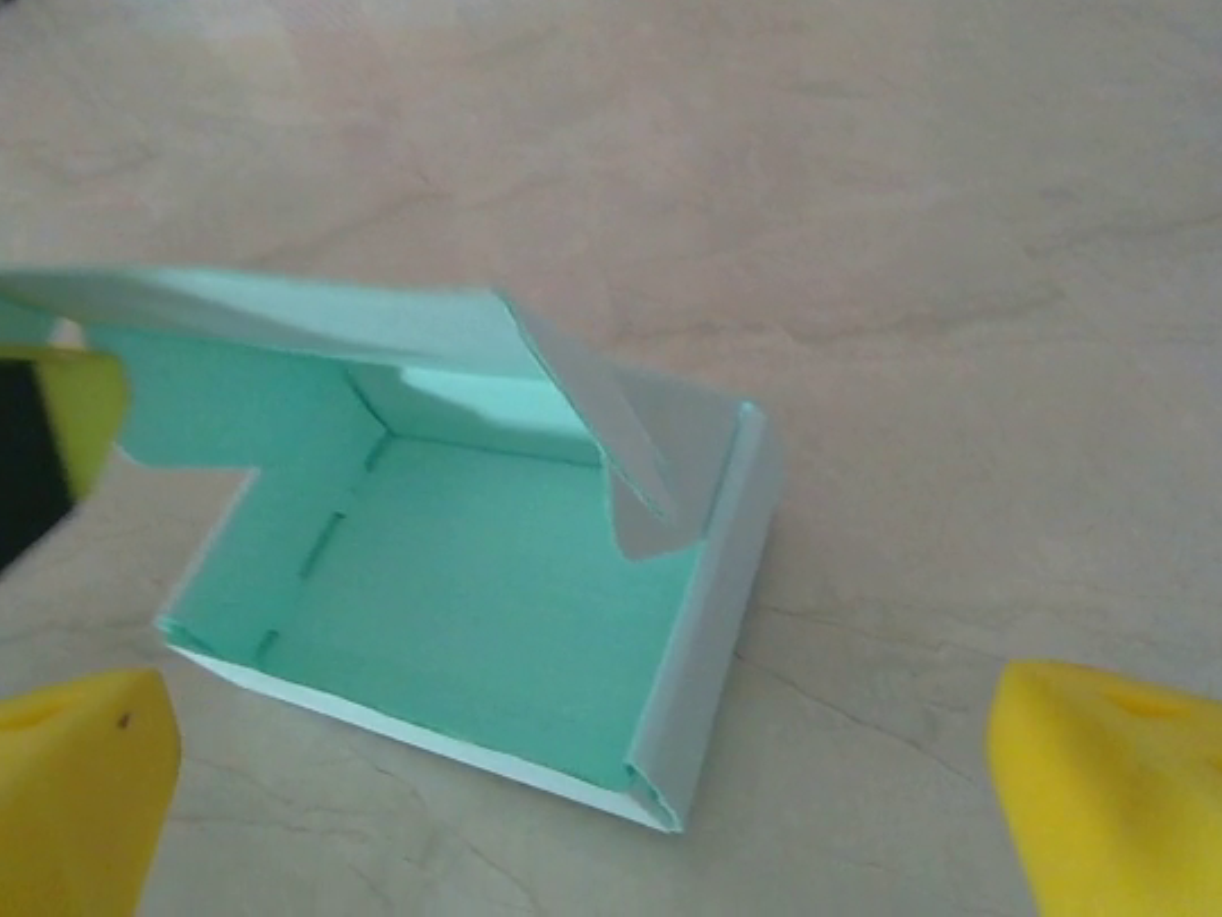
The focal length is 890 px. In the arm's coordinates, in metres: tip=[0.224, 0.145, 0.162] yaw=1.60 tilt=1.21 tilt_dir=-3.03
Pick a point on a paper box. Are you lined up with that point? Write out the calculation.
Paper box: at (480, 555)
Where the gripper would land if lowered straight down: below the image
Offset right in the image ≈ -0.063 m
Offset up in the image ≈ 0.116 m
Image right, in the arm's axes = (cos(yaw), sin(yaw)) = (cos(1.60), sin(1.60)) = (-0.029, 1.000)
Image up, in the arm's axes = (-sin(yaw), cos(yaw)) = (-1.000, -0.029)
Move = offset right · image right + offset up · image up = -0.063 · (-0.029, 1.000) + 0.116 · (-1.000, -0.029) = (-0.114, -0.066) m
New position = tip + move = (0.224, 0.145) + (-0.114, -0.066) = (0.110, 0.079) m
Distance to move = √((-0.114)² + (-0.066)²) = 0.132 m
Lined up (within 0.02 m)? 0.132 ≥ 0.02, so no
